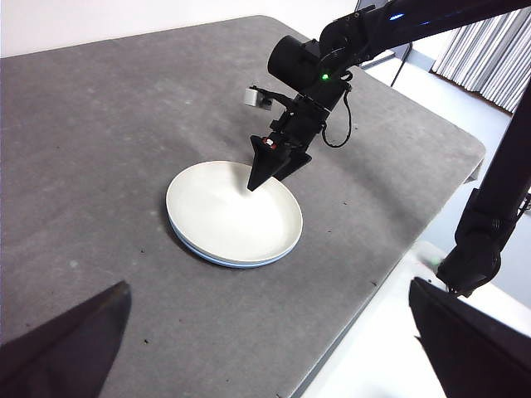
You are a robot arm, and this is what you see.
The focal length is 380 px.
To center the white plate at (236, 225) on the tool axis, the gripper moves 5 cm left and 16 cm down.
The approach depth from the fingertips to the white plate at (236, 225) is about 40 cm.
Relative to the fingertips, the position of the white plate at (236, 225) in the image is higher.
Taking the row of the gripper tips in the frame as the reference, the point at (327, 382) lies below it.
